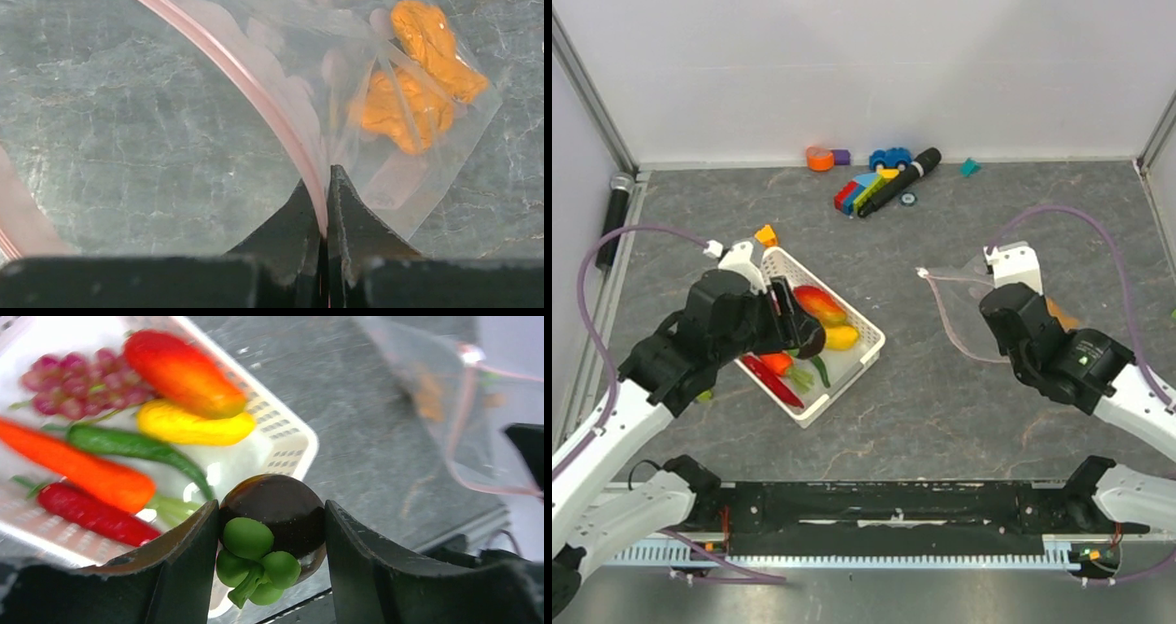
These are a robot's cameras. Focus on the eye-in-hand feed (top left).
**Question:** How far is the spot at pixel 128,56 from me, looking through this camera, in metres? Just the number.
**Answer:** 0.318

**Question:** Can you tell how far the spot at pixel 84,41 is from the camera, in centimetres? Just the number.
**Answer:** 31.4

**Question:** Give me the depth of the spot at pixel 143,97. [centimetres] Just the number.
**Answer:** 31.9

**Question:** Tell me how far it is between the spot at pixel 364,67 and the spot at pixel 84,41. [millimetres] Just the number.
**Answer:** 190

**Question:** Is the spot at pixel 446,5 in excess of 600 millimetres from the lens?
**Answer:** no

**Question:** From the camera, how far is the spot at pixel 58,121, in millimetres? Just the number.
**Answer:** 312

